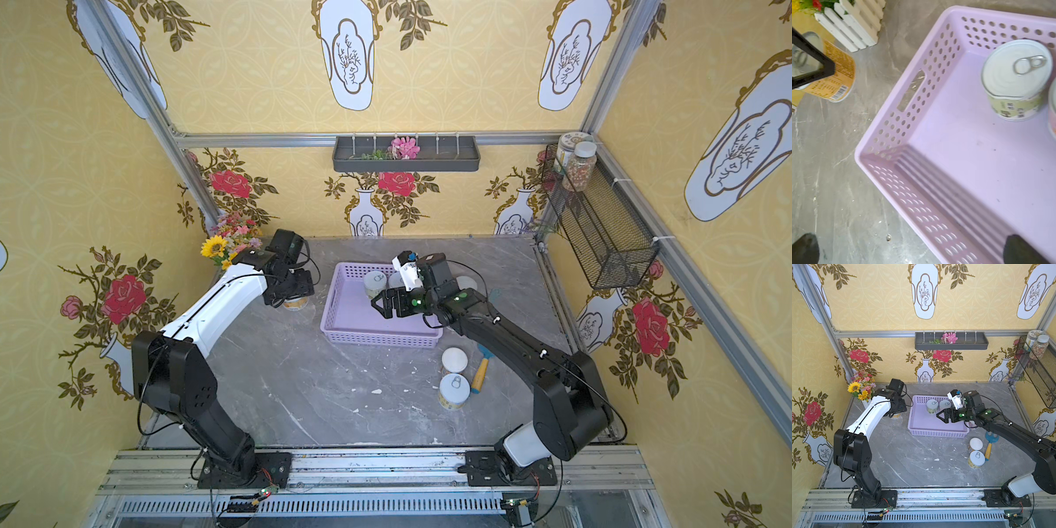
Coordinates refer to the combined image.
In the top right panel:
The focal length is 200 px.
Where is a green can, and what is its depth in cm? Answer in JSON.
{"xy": [1016, 75], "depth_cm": 23.7}
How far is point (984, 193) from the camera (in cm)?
26.7
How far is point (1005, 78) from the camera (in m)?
0.242
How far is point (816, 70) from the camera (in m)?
0.239
